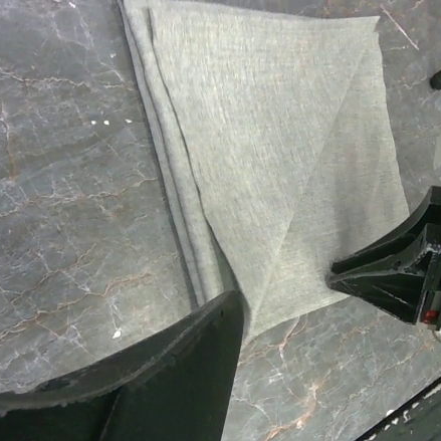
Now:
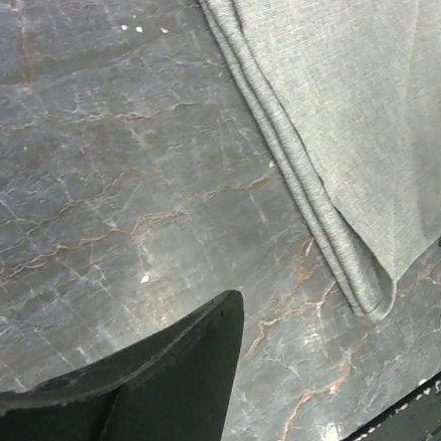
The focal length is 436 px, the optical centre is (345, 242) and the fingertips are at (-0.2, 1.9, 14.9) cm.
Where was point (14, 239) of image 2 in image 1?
[0, 308]
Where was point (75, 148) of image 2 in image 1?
[53, 226]
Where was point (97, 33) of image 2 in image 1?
[71, 130]
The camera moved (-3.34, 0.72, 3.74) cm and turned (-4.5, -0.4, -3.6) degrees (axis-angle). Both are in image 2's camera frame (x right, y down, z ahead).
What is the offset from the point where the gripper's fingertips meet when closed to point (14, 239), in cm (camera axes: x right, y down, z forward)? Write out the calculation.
In image 1: (0, 308)
Lens distortion: small, but the parallax is too slight for a reliable depth
Depth ≈ 19.4 cm
Right of the camera ≈ -14.9 cm
Down from the camera ≈ -0.1 cm
From the fingertips = (right, down, depth) - fingertips = (-14.9, -0.1, 19.4) - (-0.2, 1.9, 14.9) = (-14.7, -2.0, 4.5) cm
Would the fingertips close on that exact spot? no
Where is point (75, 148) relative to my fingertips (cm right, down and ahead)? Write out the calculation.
In image 1: (53, 226)
Lens distortion: small, but the parallax is too slight for a reliable depth
Depth ≈ 20.9 cm
Right of the camera ≈ -13.1 cm
Down from the camera ≈ -4.6 cm
From the fingertips = (right, down, depth) - fingertips = (-13.1, -4.6, 20.9) - (-0.2, 1.9, 14.9) = (-12.9, -6.5, 6.0) cm
Would the fingertips close on that exact spot? no
